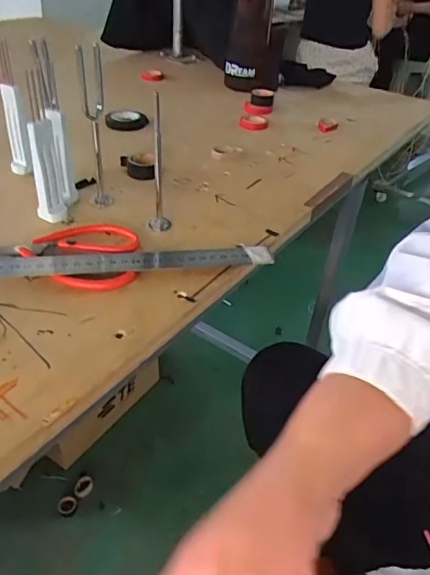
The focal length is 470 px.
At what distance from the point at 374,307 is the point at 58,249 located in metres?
0.281

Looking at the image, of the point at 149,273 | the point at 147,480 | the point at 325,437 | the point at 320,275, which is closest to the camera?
the point at 325,437

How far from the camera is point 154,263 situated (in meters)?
0.414

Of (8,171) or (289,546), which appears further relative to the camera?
(8,171)

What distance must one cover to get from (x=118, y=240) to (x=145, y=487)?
0.744 meters

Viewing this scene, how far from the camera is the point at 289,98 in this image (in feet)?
2.722

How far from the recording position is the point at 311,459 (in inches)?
9.46

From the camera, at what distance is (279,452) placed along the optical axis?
0.814ft

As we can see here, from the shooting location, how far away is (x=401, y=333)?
0.903 feet

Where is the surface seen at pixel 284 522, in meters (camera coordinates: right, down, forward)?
(0.033, 0.112, 0.224)

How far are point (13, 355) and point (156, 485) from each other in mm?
793

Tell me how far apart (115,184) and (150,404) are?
0.717 m

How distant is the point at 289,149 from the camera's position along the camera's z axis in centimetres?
65.2

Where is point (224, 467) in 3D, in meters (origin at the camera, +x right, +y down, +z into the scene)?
(0.020, 0.406, 1.063)

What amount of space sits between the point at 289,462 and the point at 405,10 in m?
2.642

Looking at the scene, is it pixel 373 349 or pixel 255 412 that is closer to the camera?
pixel 373 349

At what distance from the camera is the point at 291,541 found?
0.735 ft

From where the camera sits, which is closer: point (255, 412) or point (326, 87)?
point (255, 412)

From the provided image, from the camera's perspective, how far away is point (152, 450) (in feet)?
3.481

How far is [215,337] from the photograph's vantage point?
1.049 meters

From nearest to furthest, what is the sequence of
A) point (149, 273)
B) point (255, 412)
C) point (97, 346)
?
point (97, 346) < point (149, 273) < point (255, 412)

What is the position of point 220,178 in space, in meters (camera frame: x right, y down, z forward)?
(0.006, -0.133, 0.570)

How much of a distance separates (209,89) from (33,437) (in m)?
0.729
